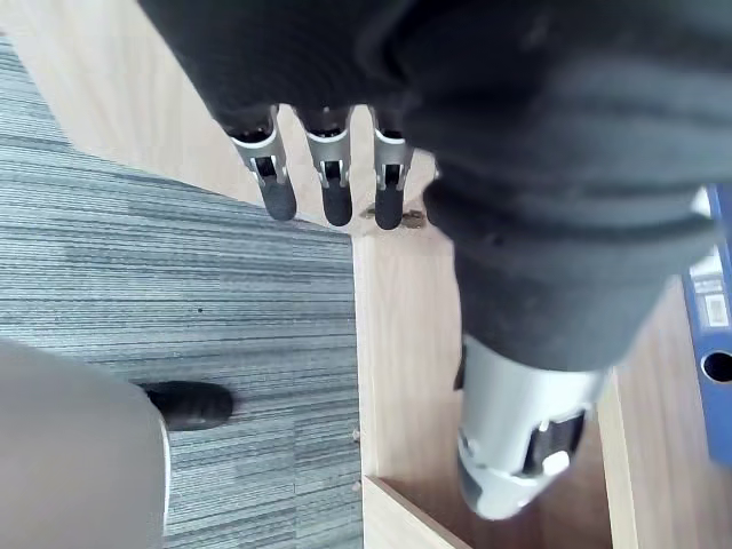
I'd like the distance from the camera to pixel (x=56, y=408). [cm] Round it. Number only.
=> 17
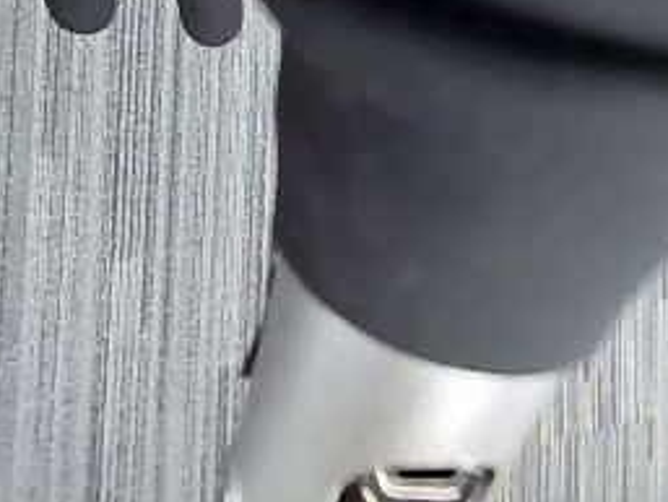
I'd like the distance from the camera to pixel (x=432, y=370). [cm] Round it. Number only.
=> 7
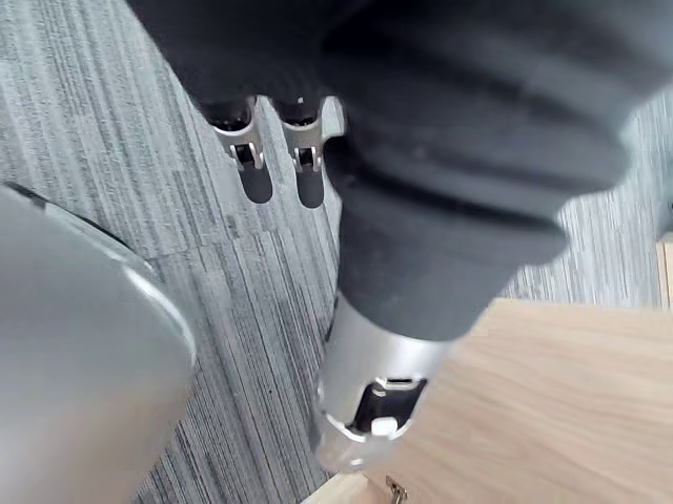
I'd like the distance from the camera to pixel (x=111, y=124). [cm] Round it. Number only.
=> 53
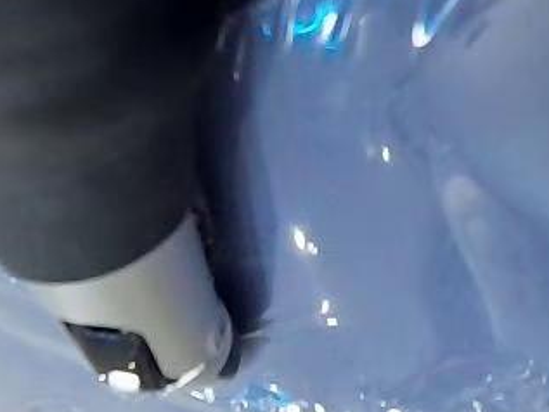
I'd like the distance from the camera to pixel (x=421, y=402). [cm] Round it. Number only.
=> 11
